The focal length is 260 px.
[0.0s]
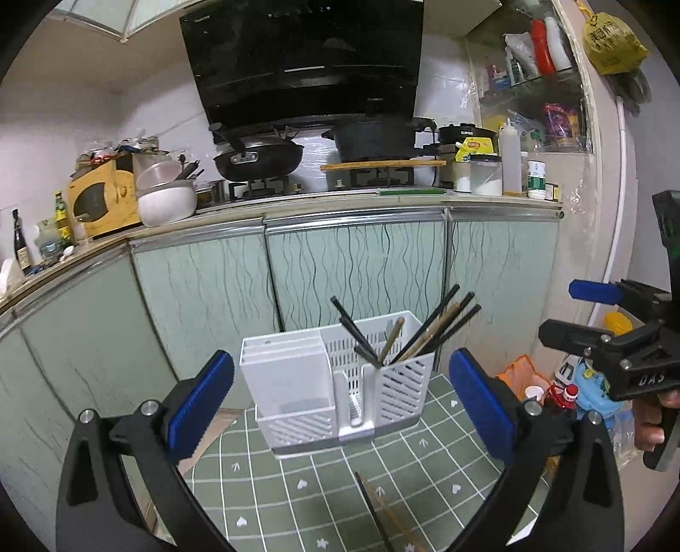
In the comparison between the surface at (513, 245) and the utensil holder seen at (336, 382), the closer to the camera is the utensil holder seen at (336, 382).
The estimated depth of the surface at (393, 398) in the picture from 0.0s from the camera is 327 mm.
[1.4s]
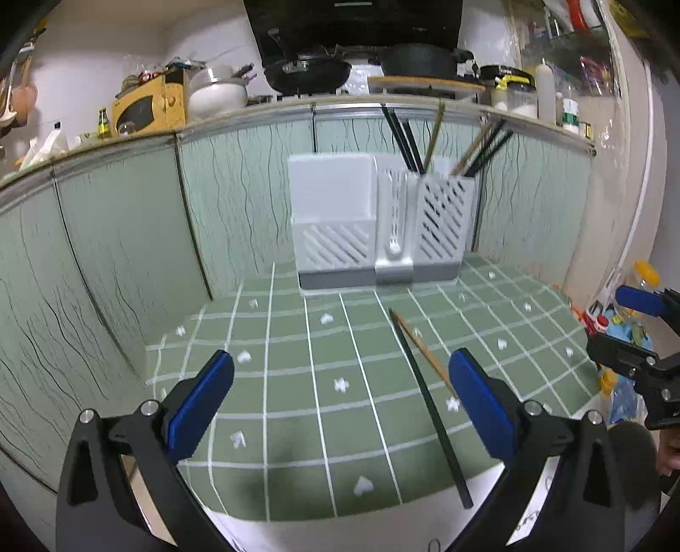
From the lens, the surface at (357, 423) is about 199 mm away.
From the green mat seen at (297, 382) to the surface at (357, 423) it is 73 mm.
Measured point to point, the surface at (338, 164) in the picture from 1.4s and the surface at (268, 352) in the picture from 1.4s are 234 mm apart.
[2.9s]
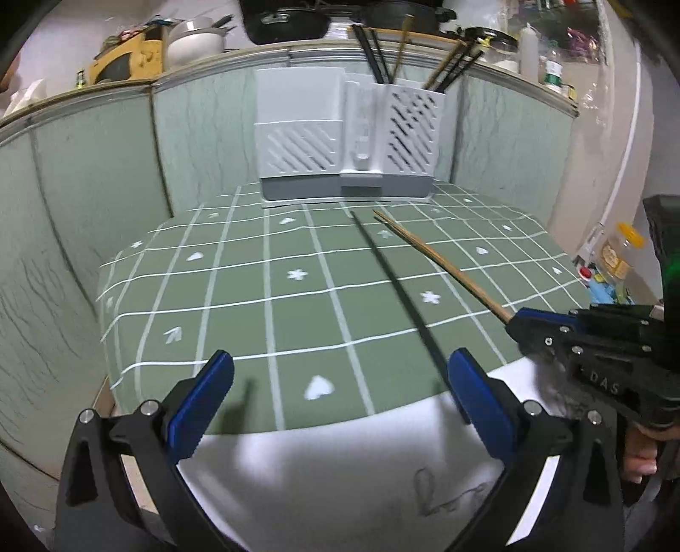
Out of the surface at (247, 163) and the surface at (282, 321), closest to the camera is the surface at (282, 321).
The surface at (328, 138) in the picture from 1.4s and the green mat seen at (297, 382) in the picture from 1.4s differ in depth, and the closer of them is the green mat seen at (297, 382) in the picture from 1.4s.
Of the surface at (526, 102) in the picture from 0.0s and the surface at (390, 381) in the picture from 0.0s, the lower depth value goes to the surface at (390, 381) in the picture from 0.0s.
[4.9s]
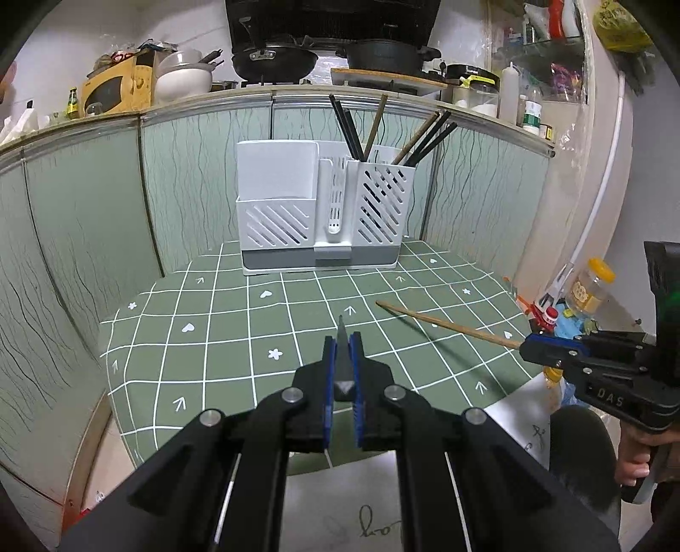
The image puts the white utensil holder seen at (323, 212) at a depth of 344 mm.
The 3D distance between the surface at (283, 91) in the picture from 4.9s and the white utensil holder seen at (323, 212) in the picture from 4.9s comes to 469 mm.
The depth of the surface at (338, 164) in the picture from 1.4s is 293 mm.
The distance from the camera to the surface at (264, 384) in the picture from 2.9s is 136 mm.
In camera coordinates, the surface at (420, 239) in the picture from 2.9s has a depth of 261 mm.
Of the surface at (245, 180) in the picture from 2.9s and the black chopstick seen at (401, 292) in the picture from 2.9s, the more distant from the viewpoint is the surface at (245, 180) in the picture from 2.9s.
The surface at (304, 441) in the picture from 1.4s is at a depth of 185 mm.
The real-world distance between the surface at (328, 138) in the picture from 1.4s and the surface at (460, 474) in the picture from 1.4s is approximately 702 mm.
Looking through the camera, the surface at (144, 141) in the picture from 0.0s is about 724 mm away.
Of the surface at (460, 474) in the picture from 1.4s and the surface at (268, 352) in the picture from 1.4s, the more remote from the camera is the surface at (268, 352) in the picture from 1.4s.
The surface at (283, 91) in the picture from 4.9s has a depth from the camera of 539 mm.
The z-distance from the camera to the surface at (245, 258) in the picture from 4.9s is 349 mm.
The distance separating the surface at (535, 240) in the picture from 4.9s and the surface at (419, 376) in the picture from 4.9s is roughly 826 mm.
